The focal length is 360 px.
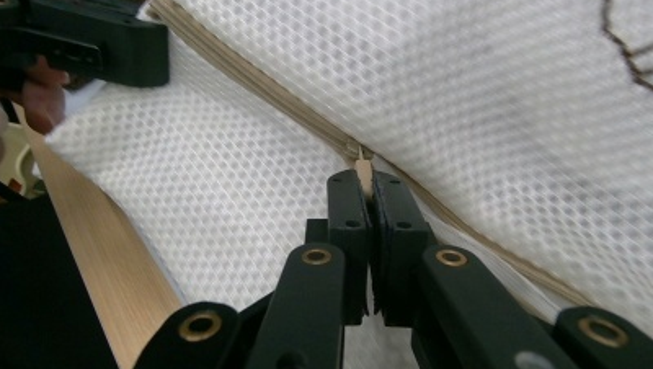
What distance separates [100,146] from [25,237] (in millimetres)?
122

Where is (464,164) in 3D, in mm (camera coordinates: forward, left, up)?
(119, -47, 7)

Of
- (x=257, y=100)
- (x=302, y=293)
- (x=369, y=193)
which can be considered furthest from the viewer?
(x=257, y=100)

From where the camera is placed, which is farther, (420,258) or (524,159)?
(524,159)

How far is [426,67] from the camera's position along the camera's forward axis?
0.13 meters

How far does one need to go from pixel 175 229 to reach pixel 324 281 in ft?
0.31

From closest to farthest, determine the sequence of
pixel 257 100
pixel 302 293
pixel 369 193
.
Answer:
1. pixel 302 293
2. pixel 369 193
3. pixel 257 100

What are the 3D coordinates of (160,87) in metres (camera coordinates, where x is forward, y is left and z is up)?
(0.149, 0.069, 0.041)

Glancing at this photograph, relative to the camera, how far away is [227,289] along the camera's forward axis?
0.12m

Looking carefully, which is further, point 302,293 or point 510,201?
point 510,201

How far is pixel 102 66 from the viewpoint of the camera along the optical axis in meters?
0.13

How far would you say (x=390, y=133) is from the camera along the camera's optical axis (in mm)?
129

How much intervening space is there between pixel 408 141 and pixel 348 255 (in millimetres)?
66

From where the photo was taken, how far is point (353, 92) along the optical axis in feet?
0.41

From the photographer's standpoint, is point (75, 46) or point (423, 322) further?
point (75, 46)

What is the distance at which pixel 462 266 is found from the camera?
66 mm

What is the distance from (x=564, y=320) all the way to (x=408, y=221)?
3.2 centimetres

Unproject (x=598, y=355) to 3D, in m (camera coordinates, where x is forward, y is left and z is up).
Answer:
(0.049, -0.039, -0.024)

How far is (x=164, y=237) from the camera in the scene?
13.9 cm

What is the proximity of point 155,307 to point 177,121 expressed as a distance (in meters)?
0.09

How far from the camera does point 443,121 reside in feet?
0.43

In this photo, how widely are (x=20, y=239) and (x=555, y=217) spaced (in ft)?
0.94

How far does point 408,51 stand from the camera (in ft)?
0.41
